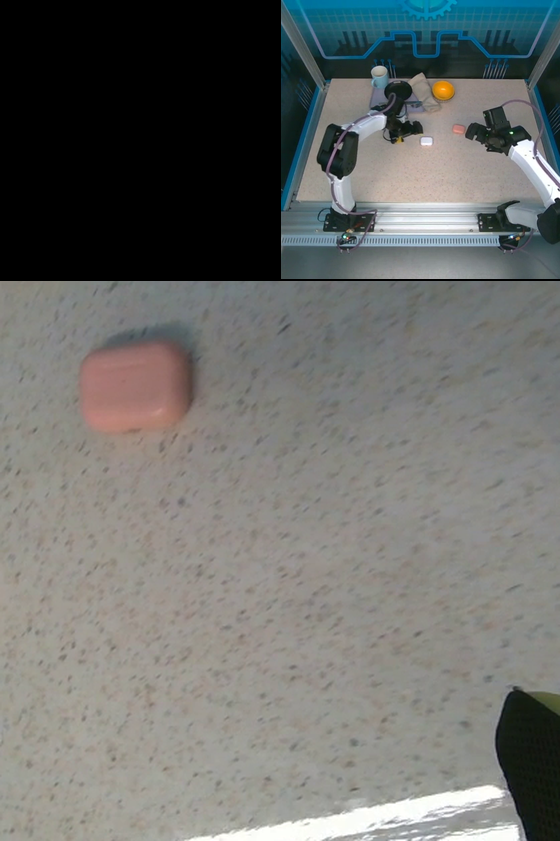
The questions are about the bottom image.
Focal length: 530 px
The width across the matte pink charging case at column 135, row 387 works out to 60 mm.
